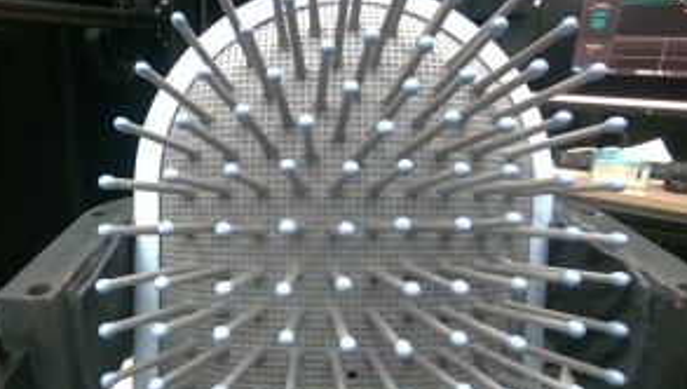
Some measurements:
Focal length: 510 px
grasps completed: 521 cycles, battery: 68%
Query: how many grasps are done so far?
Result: 521 cycles are done.
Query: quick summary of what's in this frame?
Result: A close-up of a paddle hairbrush with grey pins and pale blue tips, sitting between two dark gripper parts.
Query: Which has more distance from the camera: pixel (x=165, y=172) or the lit monitor at (x=683, y=24)? Answer in JSON.
Result: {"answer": "lit monitor at (x=683, y=24)"}
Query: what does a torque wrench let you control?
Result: It lets you tighten a fastener to a set torque.
Query: What's the range from the camera to pixel (x=268, y=319) (centimeters)? Answer in JSON.
Result: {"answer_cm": 8.6}
Query: What distance separates pixel (x=55, y=216) from the camera (centimeters)? Answer in JSON.
Result: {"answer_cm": 117.7}
Query: Along the viewing direction, how far away is pixel (x=228, y=41) (centimeters)? Answer in JSON.
Result: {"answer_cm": 9.4}
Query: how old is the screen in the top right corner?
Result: I can't tell its age from the photo.
